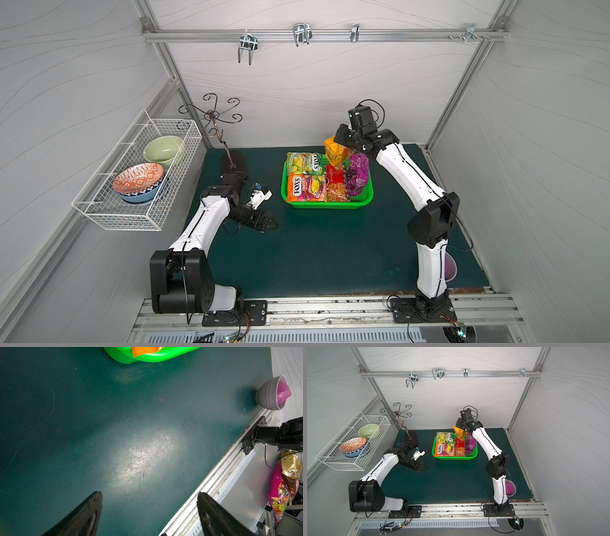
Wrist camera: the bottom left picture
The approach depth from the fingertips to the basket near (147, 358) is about 73 mm.
